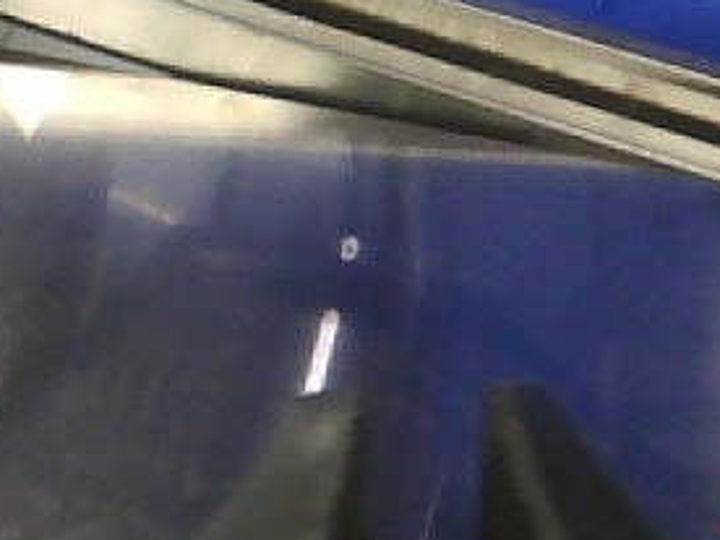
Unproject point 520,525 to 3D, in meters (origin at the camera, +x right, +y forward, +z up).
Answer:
(0.012, 0.099, -0.019)

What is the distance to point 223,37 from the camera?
2.299ft

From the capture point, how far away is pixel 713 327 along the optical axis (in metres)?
0.532

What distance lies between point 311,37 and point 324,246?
157mm

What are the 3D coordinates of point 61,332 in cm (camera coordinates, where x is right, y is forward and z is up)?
(-11.8, 52.3, -2.4)

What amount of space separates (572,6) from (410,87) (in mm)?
113

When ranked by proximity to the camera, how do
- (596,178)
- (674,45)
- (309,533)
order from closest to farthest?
1. (309,533)
2. (596,178)
3. (674,45)

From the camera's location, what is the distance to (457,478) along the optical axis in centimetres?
47.7

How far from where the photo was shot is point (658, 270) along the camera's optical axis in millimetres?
572

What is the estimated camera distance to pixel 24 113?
670 mm

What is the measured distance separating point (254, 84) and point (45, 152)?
0.418ft

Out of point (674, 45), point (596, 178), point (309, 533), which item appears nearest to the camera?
point (309, 533)

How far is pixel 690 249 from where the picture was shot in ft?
1.909

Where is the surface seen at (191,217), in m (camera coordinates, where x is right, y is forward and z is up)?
(-0.077, 0.595, 0.024)

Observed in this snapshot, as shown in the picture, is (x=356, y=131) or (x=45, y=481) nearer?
(x=45, y=481)

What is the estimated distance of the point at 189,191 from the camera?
0.614m

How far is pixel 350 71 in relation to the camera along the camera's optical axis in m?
0.684

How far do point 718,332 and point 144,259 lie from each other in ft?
0.804

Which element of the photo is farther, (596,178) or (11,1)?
(11,1)

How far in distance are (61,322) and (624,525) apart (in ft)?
1.499

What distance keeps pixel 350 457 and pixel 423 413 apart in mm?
405

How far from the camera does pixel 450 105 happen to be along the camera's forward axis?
66.9 cm

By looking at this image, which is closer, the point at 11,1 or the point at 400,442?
the point at 400,442
